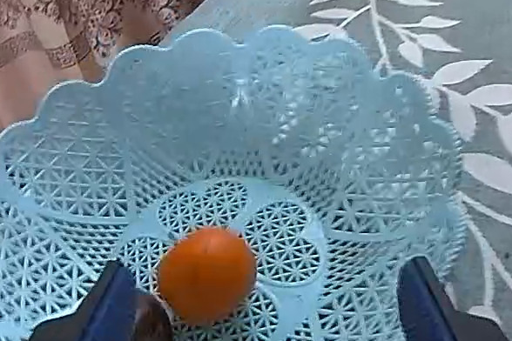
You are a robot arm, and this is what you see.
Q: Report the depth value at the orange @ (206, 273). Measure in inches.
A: Its depth is about 7.5 in.
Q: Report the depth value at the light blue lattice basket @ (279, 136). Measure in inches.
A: Its depth is about 10.8 in.
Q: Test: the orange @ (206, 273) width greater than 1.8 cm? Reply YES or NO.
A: YES
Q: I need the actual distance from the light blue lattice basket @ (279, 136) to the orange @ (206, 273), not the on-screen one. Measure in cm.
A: It comes to 10.2 cm.
